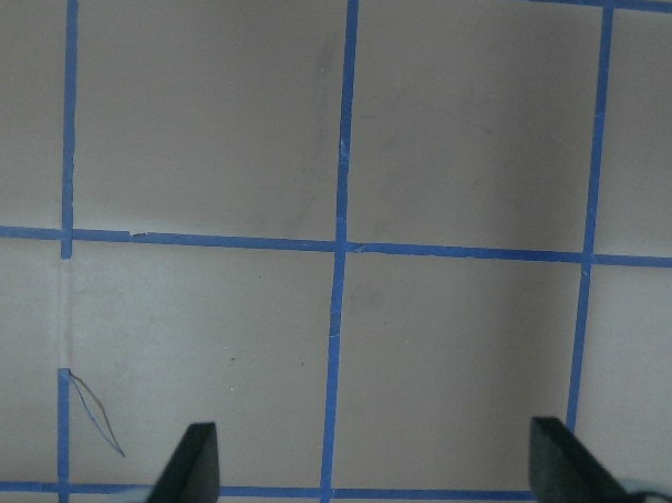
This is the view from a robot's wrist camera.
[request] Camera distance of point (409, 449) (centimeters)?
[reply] About 50.3 centimeters.
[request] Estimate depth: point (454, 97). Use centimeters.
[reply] I'd estimate 47.0 centimeters.
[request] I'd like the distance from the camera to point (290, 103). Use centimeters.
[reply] Somewhere near 46.1 centimeters.
